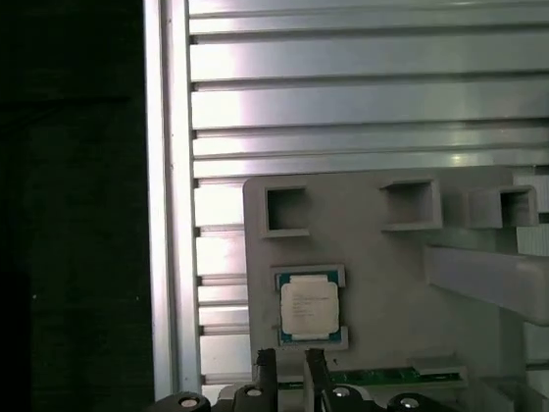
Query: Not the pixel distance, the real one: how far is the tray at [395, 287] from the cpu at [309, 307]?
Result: Roughly 7.3 cm.
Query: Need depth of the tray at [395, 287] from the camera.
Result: Roughly 30.9 cm.
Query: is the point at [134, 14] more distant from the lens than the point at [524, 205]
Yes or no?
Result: Yes.
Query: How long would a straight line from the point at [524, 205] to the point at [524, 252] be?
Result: Roughly 6.0 cm.
